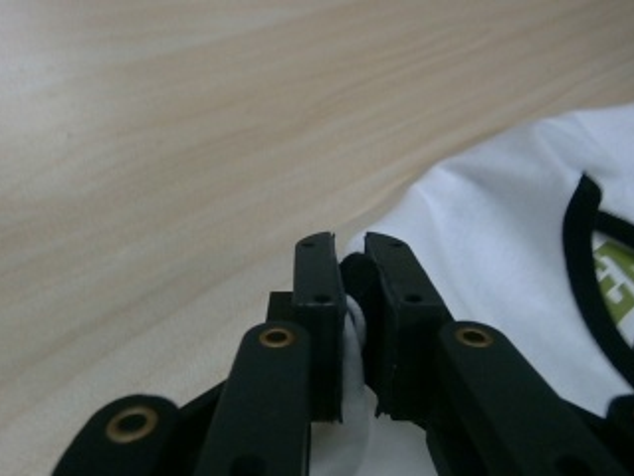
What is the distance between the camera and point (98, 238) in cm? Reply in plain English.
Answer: Seen from the camera, point (98, 238) lies at a depth of 14.4 cm.
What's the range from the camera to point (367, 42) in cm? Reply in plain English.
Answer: As far as I can tell, point (367, 42) is 22.4 cm from the camera.
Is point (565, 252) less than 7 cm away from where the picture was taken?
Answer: no
